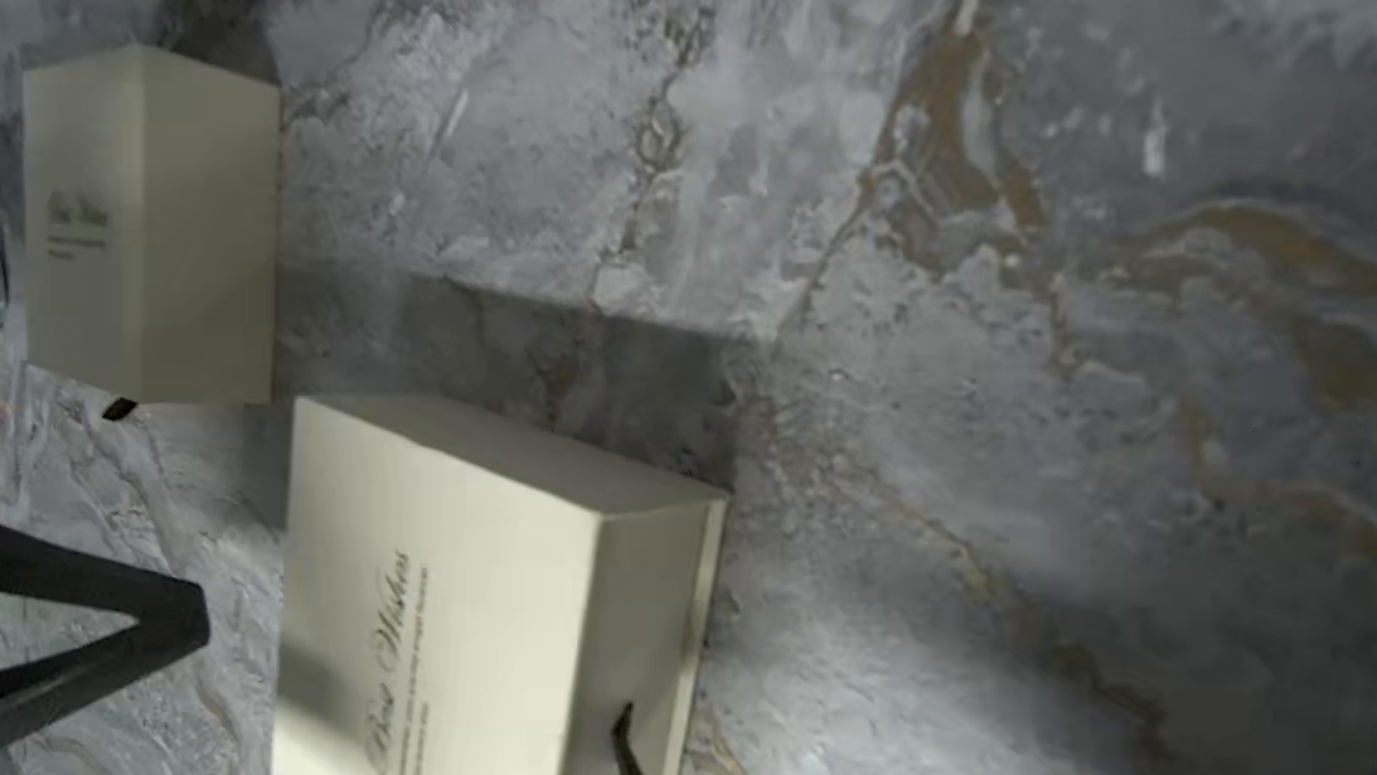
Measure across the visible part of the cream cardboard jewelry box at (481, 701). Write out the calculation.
True span: about 8.3 cm
Opposite edges: (280, 666), (682, 737)
Span in pixels = sqrt((682 - 280)^2 + (737 - 666)^2) = 408 px
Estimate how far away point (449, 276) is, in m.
0.187
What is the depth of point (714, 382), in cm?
14.5
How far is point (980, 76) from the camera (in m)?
0.115
